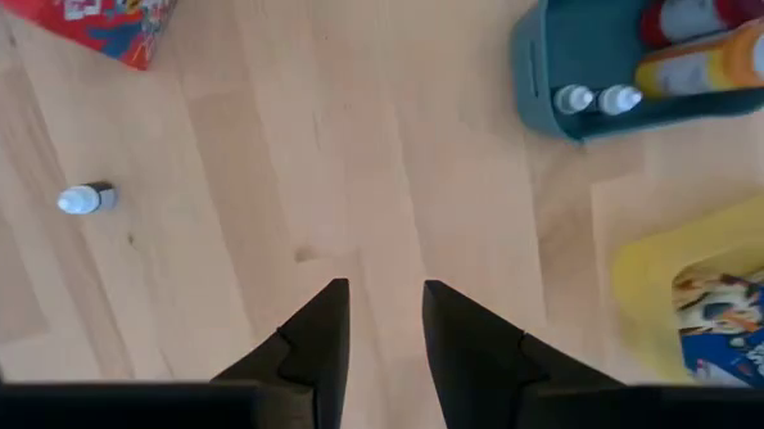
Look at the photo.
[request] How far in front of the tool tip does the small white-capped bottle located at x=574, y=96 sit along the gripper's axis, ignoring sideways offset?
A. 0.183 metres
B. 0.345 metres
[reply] A
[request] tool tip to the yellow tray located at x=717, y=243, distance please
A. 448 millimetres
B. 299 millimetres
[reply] B
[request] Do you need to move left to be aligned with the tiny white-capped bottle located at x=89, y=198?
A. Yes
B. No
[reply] A
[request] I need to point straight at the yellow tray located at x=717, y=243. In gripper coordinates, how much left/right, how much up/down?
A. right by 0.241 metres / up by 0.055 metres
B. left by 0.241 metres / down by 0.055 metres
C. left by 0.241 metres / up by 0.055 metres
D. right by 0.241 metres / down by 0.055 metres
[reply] D
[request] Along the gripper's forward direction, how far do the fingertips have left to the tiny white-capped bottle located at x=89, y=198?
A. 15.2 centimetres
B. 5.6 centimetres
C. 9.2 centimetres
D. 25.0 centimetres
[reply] A
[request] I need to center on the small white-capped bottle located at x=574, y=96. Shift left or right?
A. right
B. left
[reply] A
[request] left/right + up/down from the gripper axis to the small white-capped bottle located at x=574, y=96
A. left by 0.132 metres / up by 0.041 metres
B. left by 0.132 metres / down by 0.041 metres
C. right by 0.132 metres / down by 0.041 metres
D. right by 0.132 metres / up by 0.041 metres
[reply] D
